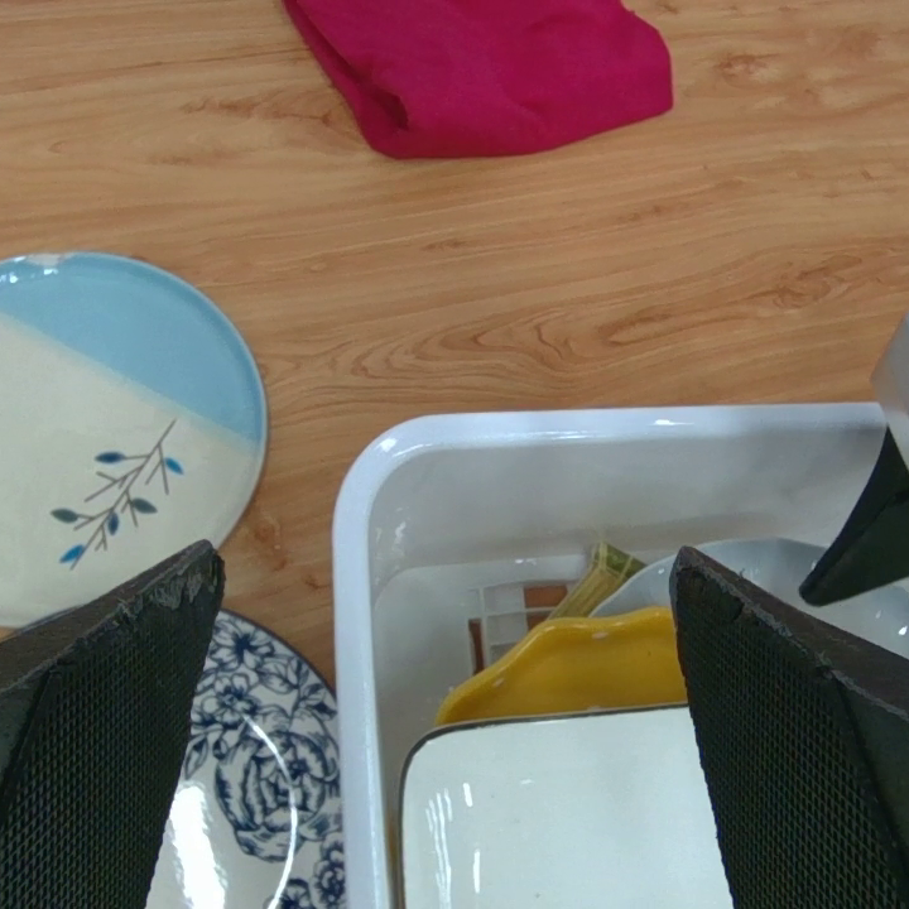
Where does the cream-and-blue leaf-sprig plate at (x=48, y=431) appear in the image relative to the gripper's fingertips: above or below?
In the image, the cream-and-blue leaf-sprig plate at (x=48, y=431) is above the gripper's fingertips.
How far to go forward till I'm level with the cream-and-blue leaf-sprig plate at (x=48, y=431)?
About 20.4 centimetres.
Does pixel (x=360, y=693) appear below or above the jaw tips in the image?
Pixel (x=360, y=693) appears below the jaw tips in the image.
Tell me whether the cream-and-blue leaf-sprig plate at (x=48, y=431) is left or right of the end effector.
It's left for the cream-and-blue leaf-sprig plate at (x=48, y=431).
